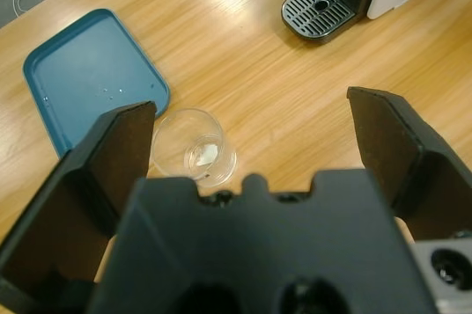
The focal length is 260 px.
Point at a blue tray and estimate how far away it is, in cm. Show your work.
Location: (91, 70)
Edge pixels: (35, 101), (145, 54)
Size in the image = √((145 - 35)² + (101 - 54)²) = 120 px
Actual size ≈ 17.6 cm
Distance from the camera = focal length × actual size / size in the image = 260 × 17.6 / 120 = 38.1 cm
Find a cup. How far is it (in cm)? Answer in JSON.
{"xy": [190, 147], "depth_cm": 33.6}
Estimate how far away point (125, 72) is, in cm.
39.0
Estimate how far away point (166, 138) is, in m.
0.344
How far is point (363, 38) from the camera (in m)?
0.358
